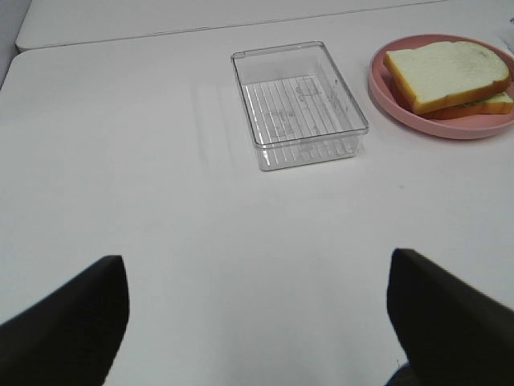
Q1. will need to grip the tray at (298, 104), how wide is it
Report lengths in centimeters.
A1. Roughly 14.0 cm.

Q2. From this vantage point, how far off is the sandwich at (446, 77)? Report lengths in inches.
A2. Depth: 19.8 in.

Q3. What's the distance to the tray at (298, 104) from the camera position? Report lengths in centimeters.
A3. About 55.4 cm.

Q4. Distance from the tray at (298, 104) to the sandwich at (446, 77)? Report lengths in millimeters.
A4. approx 189 mm

